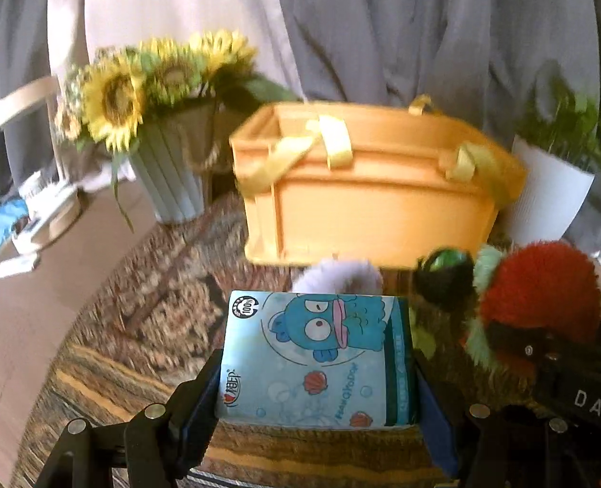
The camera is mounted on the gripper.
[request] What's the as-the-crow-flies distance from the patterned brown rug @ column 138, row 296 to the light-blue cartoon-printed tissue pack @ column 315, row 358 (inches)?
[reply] 10.9 in
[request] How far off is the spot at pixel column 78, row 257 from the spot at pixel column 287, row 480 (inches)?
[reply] 16.6 in
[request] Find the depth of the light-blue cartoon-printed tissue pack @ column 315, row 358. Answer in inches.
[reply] 3.7 in
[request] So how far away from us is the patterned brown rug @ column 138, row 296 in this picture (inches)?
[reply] 11.6 in
